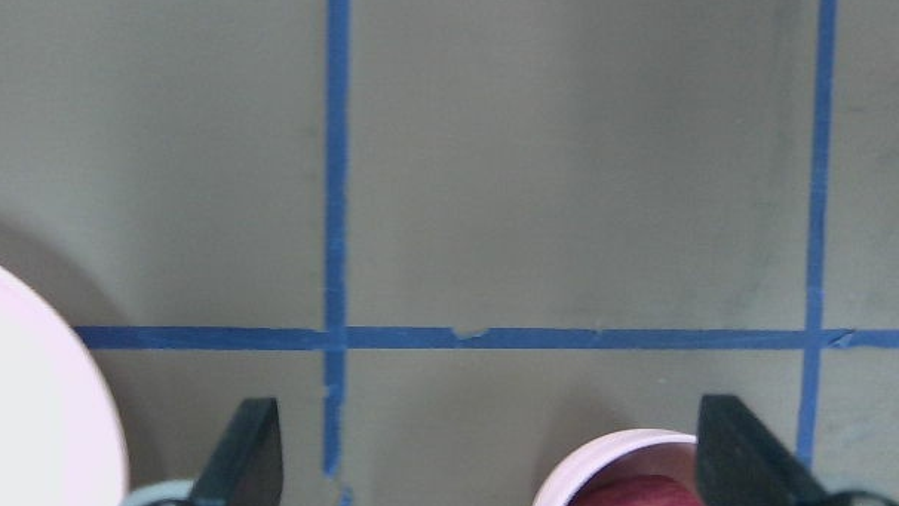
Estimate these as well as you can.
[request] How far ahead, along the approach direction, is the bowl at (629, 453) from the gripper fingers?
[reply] around 0.145 m
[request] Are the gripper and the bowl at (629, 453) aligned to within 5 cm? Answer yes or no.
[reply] no
